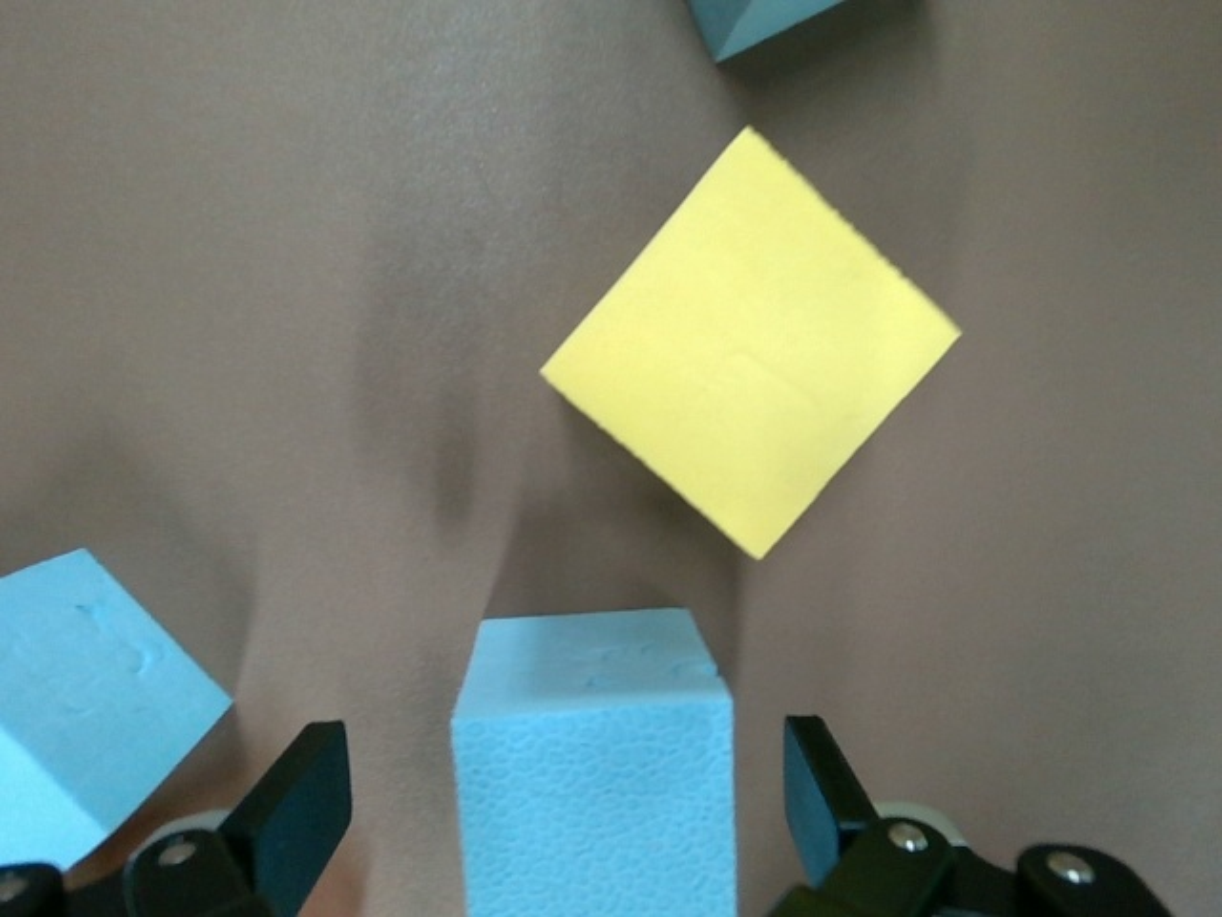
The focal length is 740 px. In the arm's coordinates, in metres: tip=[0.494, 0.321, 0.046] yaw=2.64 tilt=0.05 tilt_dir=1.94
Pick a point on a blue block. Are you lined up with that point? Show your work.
Blue block: pixel (596, 765)
Spot straight below the gripper: (566, 730)
Error right in the picture ≈ 0.006 m
Error up in the picture ≈ -0.001 m
Picture right, in the arm's axes = (cos(yaw), sin(yaw)) = (cos(2.64), sin(2.64)) = (-0.877, 0.481)
Picture up, in the arm's axes = (-sin(yaw), cos(yaw)) = (-0.481, -0.877)
Move = error right × picture right + error up × picture up = 0.006 × (-0.877, 0.481) + (-0.001) × (-0.481, -0.877) = (-0.005, 0.004) m
Goal = tip + move = (0.494, 0.321) + (-0.005, 0.004) = (0.489, 0.325) m
Length of the move = √((-0.005)² + 0.004²) = 0.006 m
Lined up (within 0.02 m)? 0.006 < 0.02, so yes
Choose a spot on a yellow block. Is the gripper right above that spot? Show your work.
Yellow block: pixel (753, 367)
Spot straight below the gripper: (566, 730)
Error right in the picture ≈ 0.039 m
Error up in the picture ≈ 0.080 m
Picture right, in the arm's axes = (cos(yaw), sin(yaw)) = (cos(2.64), sin(2.64)) = (-0.877, 0.481)
Picture up, in the arm's axes = (-sin(yaw), cos(yaw)) = (-0.481, -0.877)
Move = error right × picture right + error up × picture up = 0.039 × (-0.877, 0.481) + 0.080 × (-0.481, -0.877) = (-0.073, -0.051) m
Goal = tip + move = (0.494, 0.321) + (-0.073, -0.051) = (0.421, 0.270) m
Length of the move = √((-0.073)² + (-0.051)²) = 0.089 m
Lined up (within 0.02 m)? 0.089 ≥ 0.02, so no
